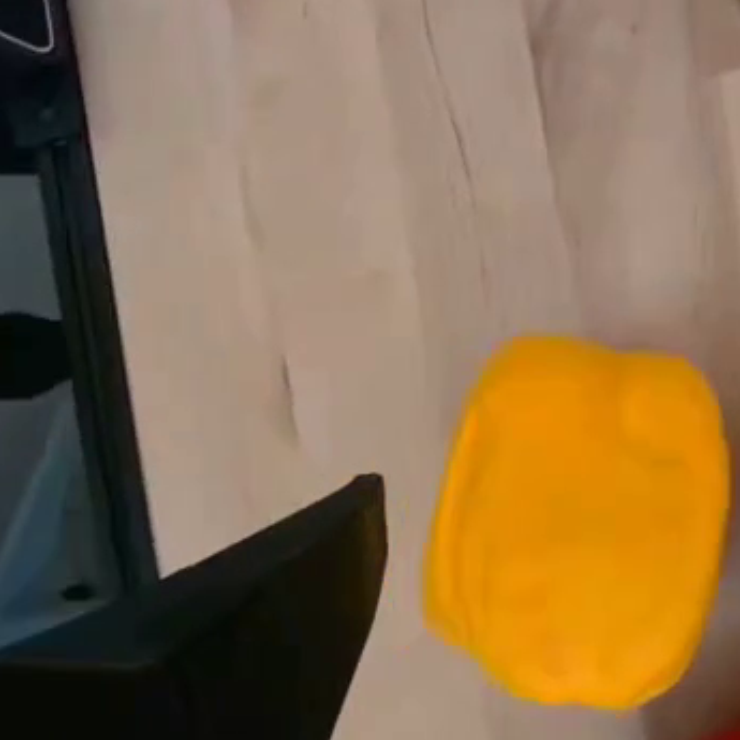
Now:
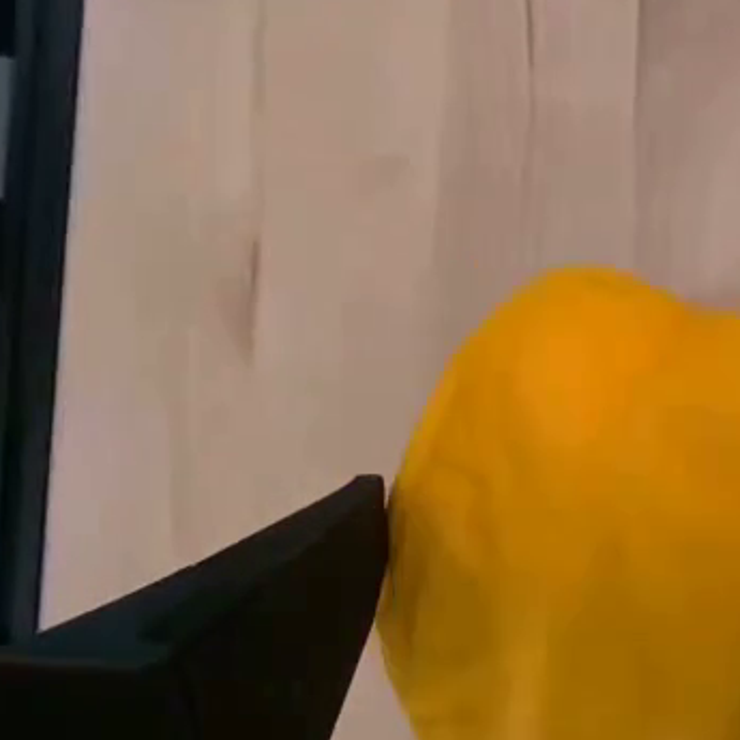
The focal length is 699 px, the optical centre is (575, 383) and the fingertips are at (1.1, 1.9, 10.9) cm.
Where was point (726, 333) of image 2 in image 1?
[643, 370]
